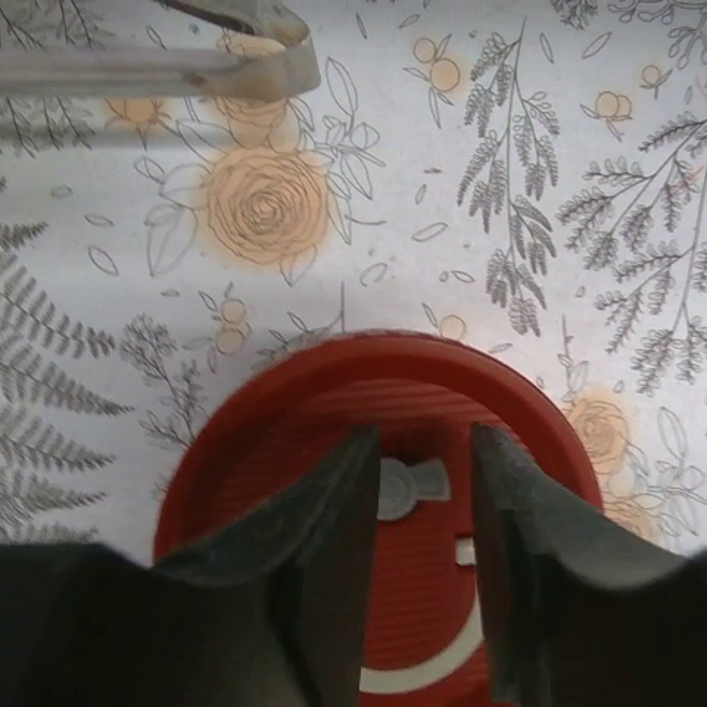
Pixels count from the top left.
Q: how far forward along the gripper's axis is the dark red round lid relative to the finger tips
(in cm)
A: approx. 2.4cm
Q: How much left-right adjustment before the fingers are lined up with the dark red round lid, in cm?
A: left: 0.4cm
